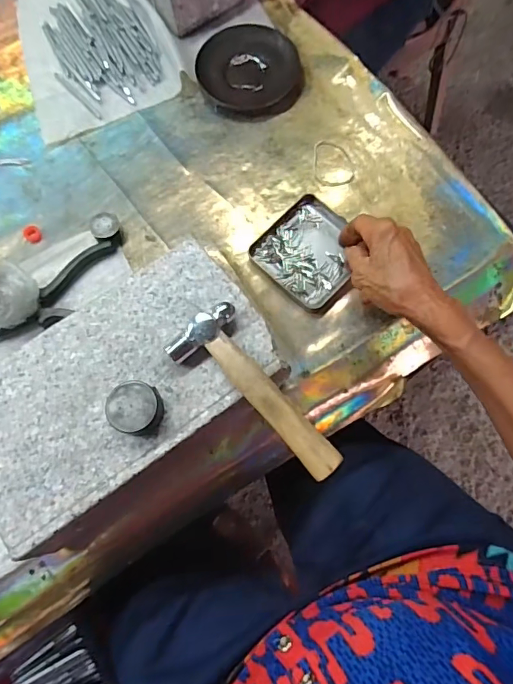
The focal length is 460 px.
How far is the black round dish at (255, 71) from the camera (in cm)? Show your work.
Opposite edges: (195, 71), (304, 71)
Real size ≈ 12.8 cm
Size in pixels = 304 - 195 = 109 px
Distance from the camera = focal length * real size / size in pixels = 460 * 12.8 / 109 = 54.0 cm
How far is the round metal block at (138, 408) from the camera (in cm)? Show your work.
Opposite edges: (104, 408), (164, 408)
Real size ≈ 4.4 cm
Size in pixels = 164 - 104 = 60 px
Distance from the camera = focal length * real size / size in pixels = 460 * 4.4 / 60 = 33.7 cm
